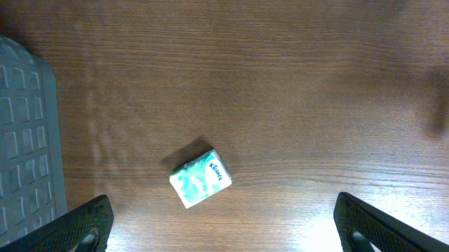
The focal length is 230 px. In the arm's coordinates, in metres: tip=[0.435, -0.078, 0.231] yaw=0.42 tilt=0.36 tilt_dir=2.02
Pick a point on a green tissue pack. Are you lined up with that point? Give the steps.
Green tissue pack: pixel (201, 178)
Where the gripper would land: (226, 134)
Error right in the image ≈ -0.033 m
Error up in the image ≈ -0.057 m
Image right, in the arm's axes = (cos(yaw), sin(yaw)) = (cos(0.42), sin(0.42)) = (0.913, 0.408)
Image up, in the arm's axes = (-sin(yaw), cos(yaw)) = (-0.408, 0.913)
Move = error right × image right + error up × image up = -0.033 × (0.913, 0.408) + (-0.057) × (-0.408, 0.913) = (-0.007, -0.066) m
Target = tip + move = (0.435, -0.078) + (-0.007, -0.066) = (0.428, -0.144) m
Distance to move = √((-0.007)² + (-0.066)²) = 0.066 m
Lined up (within 0.02 m)? 0.066 ≥ 0.02, so no
